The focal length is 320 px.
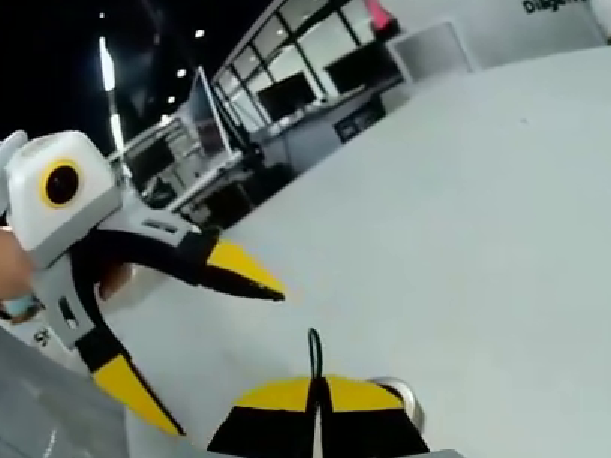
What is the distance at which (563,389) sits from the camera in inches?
3.73

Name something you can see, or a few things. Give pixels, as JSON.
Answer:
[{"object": "thin black rubber ring", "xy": [316, 349]}]

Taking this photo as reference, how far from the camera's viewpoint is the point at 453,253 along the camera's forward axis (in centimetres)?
22.6

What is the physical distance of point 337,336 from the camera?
21.9cm

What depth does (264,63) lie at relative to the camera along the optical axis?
13.070 feet

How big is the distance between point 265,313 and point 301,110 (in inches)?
98.89

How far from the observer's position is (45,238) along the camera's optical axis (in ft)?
0.446

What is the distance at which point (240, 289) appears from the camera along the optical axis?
0.169 m

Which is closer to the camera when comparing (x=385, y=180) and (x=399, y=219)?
(x=399, y=219)

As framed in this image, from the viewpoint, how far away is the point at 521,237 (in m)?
0.194

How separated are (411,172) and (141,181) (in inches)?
138.70

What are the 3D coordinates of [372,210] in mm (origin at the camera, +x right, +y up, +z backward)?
(78, 22, -367)

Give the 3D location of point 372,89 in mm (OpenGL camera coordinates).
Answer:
(457, 970, -2009)

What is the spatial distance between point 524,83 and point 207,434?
2.483 ft

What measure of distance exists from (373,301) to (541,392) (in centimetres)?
14.2

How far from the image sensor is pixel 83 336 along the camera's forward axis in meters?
0.136

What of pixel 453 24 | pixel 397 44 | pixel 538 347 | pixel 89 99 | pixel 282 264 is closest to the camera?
pixel 538 347

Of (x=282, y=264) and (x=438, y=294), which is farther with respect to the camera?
(x=282, y=264)
